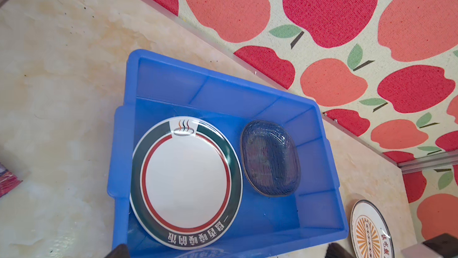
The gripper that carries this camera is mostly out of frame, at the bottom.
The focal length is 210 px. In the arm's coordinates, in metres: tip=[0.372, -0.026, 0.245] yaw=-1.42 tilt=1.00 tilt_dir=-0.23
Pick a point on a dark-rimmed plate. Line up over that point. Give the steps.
Dark-rimmed plate: at (186, 182)
Where the gripper would land: (139, 243)
Gap right in the image ≈ 0.051 m
Gap up in the image ≈ 0.076 m
Image right, in the arm's axes = (cos(yaw), sin(yaw)) = (cos(-1.42), sin(-1.42)) = (0.150, -0.989)
Image up, in the arm's axes = (-sin(yaw), cos(yaw)) = (0.989, 0.150)
Move = gap right · image right + gap up · image up = 0.051 · (0.150, -0.989) + 0.076 · (0.989, 0.150) = (0.083, -0.039) m
New position = tip + move = (0.372, -0.026) + (0.083, -0.039) = (0.455, -0.065) m
Length of the move = √(0.083² + (-0.039)²) = 0.092 m
Lined up before the move (within 0.02 m)? 0.092 ≥ 0.02, so no
